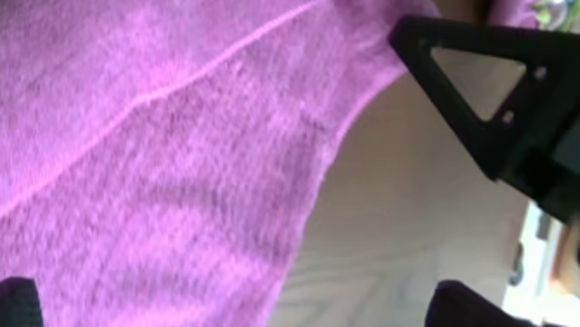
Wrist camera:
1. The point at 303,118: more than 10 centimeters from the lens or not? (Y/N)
Y.
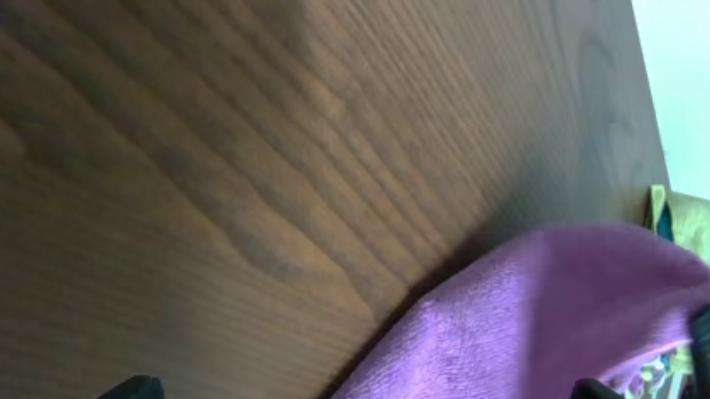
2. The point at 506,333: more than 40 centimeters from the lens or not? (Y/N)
N.
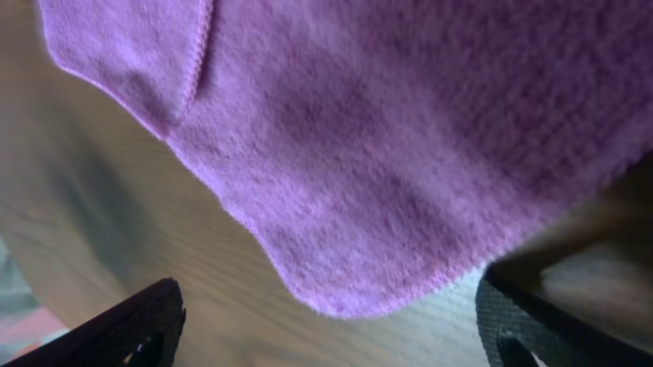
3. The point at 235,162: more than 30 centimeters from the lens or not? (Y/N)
N.
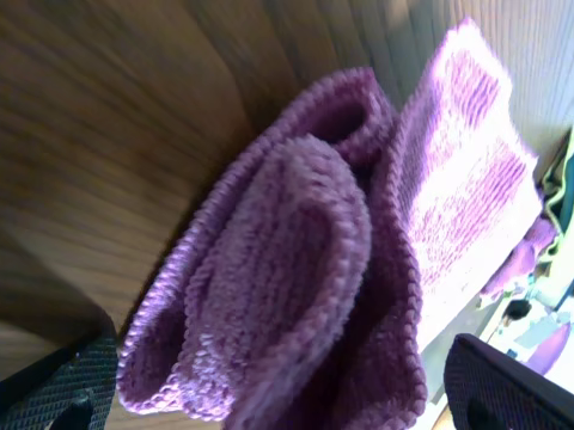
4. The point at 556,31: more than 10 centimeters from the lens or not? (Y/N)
Y.
